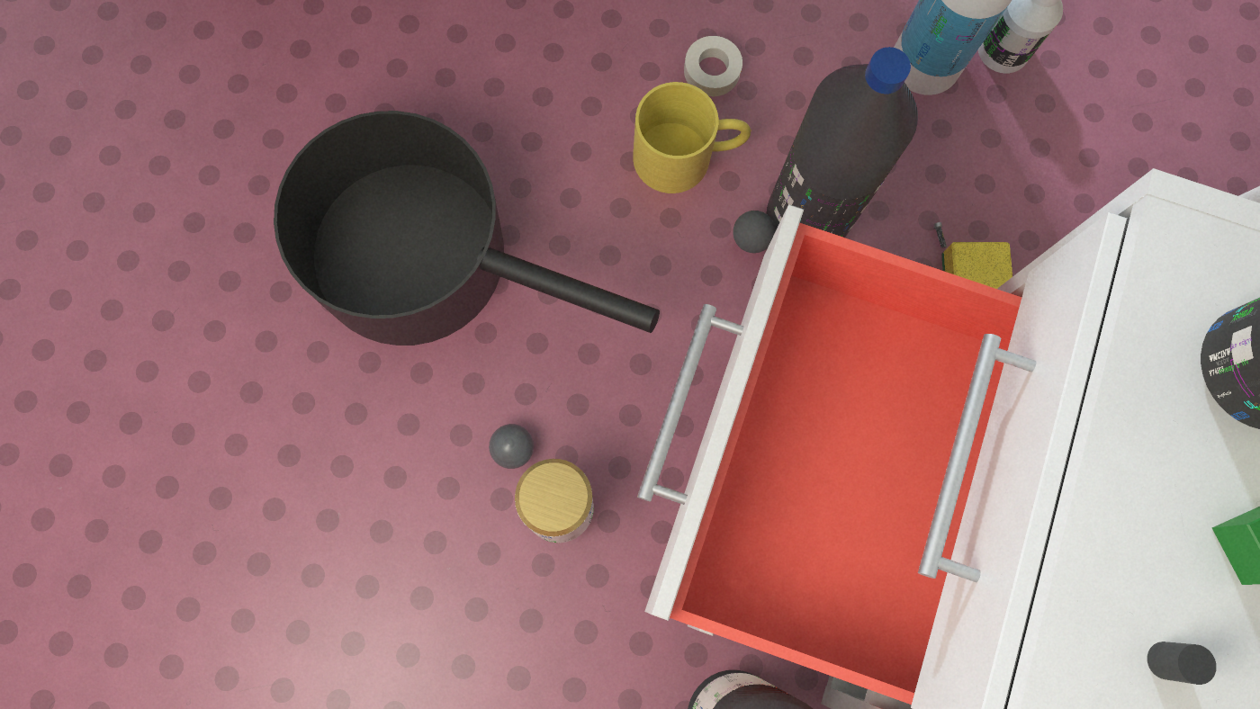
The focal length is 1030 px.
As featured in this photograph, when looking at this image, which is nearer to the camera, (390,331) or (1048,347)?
(1048,347)

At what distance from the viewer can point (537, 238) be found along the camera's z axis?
1052 mm

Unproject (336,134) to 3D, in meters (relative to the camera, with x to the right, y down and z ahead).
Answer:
(-0.274, -0.205, 0.961)

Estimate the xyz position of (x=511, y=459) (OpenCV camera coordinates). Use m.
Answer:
(-0.111, 0.098, 0.963)

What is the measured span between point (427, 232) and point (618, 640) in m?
0.445

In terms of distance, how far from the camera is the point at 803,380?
0.861 meters

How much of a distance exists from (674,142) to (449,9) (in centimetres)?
28.5

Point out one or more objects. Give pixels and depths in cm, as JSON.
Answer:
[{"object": "bottle", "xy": [847, 143], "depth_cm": 81.9}, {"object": "cap", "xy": [1182, 662], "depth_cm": 51.5}]

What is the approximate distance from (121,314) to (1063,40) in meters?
1.026

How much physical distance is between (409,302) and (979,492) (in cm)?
58.8

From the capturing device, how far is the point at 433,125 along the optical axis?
3.152 feet

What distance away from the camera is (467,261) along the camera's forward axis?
1040 millimetres

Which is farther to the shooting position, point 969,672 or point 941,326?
point 941,326

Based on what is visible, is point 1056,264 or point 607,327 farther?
point 607,327

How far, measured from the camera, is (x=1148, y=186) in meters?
0.605

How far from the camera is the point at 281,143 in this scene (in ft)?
3.504

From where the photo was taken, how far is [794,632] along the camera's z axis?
2.671ft

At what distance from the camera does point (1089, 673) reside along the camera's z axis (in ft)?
1.780
